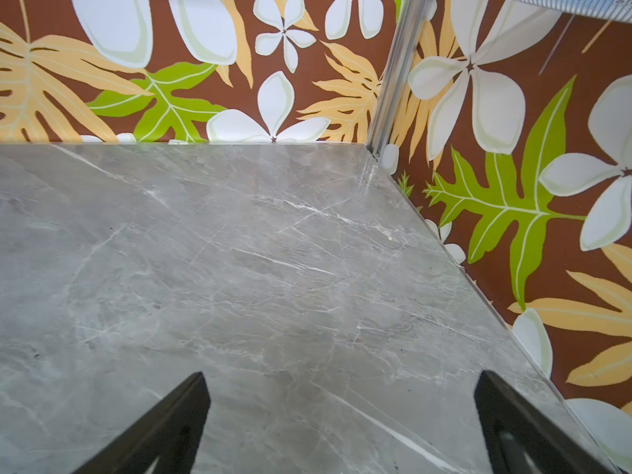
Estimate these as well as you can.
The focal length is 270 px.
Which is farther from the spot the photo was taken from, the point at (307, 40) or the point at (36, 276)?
The point at (307, 40).
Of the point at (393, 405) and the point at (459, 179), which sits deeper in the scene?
The point at (459, 179).
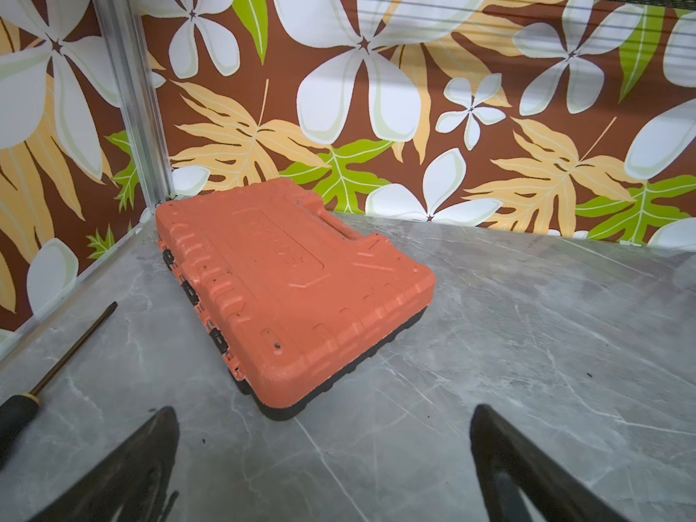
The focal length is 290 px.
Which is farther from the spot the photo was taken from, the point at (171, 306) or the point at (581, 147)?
The point at (581, 147).
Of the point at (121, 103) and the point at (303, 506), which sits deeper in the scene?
The point at (121, 103).
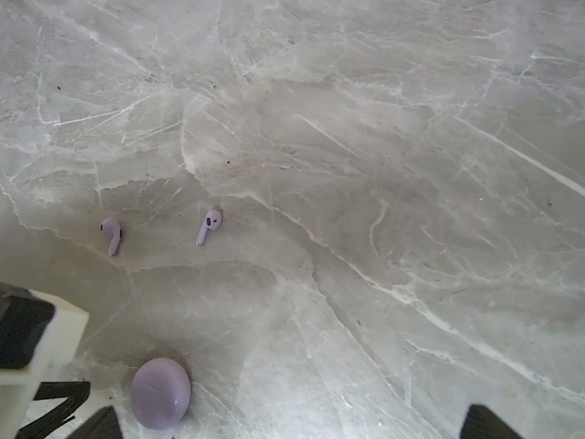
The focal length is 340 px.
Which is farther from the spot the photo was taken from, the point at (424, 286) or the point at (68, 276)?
The point at (68, 276).
